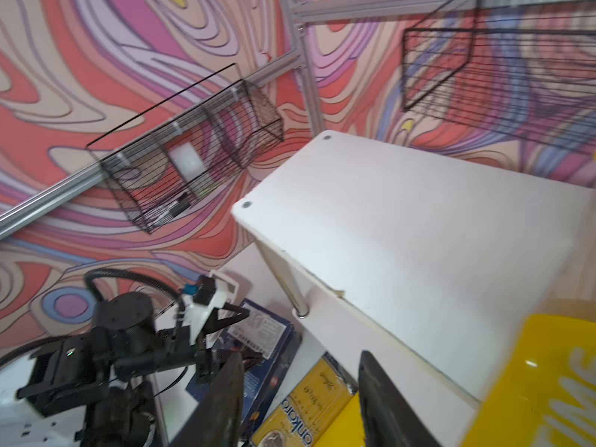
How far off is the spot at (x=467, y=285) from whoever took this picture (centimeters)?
18.4 centimeters

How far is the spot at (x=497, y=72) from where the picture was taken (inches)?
14.8 inches

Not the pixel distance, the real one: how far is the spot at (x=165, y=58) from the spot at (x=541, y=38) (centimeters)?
62.4 centimeters

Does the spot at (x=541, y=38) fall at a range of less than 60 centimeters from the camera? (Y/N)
Y

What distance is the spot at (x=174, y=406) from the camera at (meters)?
0.532 meters

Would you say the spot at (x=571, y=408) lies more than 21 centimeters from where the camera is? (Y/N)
N

